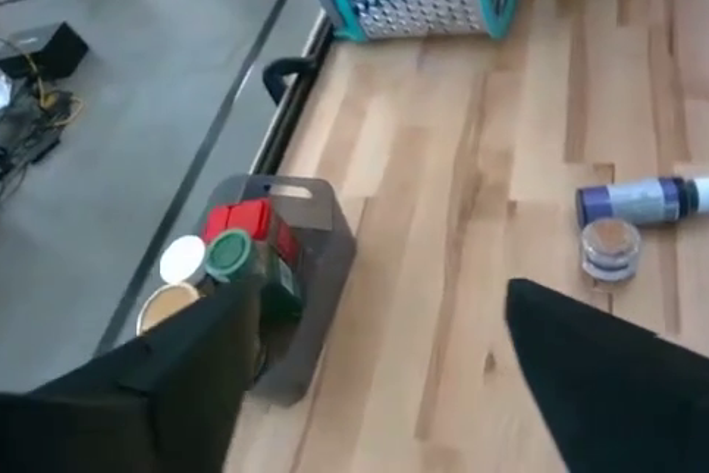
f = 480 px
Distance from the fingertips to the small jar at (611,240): 290 mm.
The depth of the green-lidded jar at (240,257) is 382 mm.
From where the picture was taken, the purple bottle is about 367 mm away.
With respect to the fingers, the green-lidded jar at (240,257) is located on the left.
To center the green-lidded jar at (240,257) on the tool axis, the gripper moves 92 mm left and 108 mm down.
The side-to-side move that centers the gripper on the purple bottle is 228 mm right.
